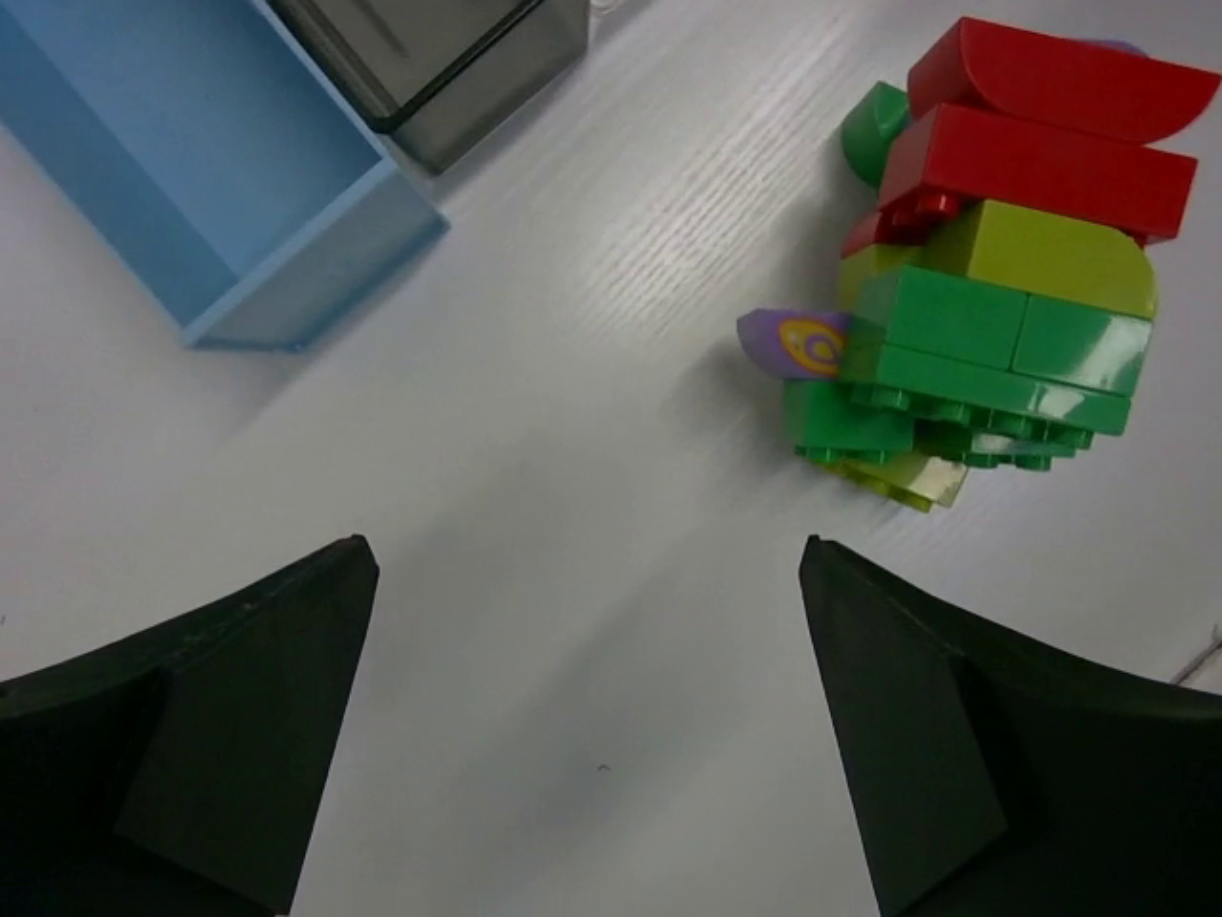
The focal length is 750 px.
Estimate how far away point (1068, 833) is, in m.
0.064
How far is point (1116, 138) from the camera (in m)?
0.174
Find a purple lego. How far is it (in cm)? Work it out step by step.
Position in the image: (791, 344)
Opposite edges: (741, 343), (842, 343)
Apparent span = 842 − 741 = 101 px
True span ≈ 2.9 cm
Distance = focal length × true span ÷ apparent span = 750 × 2.9 ÷ 101 = 21.5 cm
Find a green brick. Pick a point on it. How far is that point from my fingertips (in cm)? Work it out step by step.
Where the fingertips would meet: pixel (584, 553), depth ≈ 14.9 cm
Green brick: pixel (923, 310), depth ≈ 17.7 cm
Forward = object depth − fingertip depth = 17.7 − 14.9 = 2.8 cm
Right of the fingertips ≈ 7.9 cm
Down from the fingertips ≈ -5.4 cm
Distance = √(forward² + right² + down²) = √(2.8² + 7.9² + (-5.4)²) = 10.0 cm
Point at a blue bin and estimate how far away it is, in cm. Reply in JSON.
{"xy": [197, 134], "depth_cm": 25.5}
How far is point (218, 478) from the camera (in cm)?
26.8
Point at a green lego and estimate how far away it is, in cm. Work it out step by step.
Position in the image: (829, 428)
Opposite edges: (783, 422), (913, 422)
Apparent span = 913 − 783 = 130 px
True span ≈ 3.6 cm
Distance = focal length × true span ÷ apparent span = 750 × 3.6 ÷ 130 = 20.8 cm
